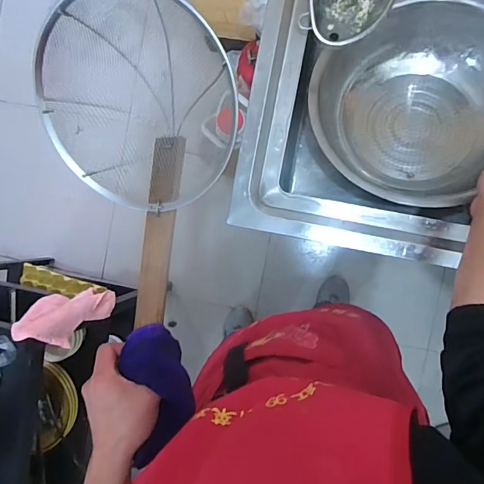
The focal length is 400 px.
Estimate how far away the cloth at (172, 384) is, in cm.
46.5
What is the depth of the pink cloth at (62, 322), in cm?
82.0
